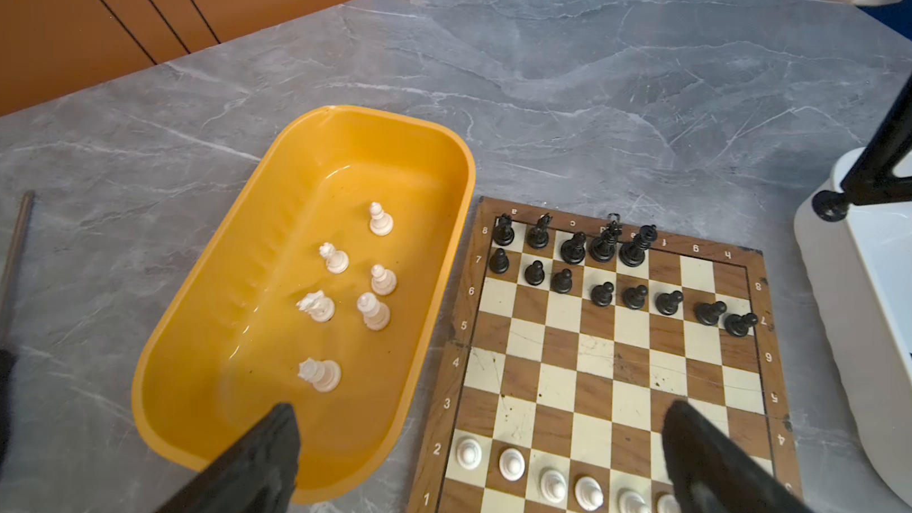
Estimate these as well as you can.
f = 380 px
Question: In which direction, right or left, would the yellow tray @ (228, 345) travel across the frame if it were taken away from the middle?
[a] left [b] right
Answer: [a] left

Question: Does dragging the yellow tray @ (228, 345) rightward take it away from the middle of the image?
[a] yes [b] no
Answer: [b] no

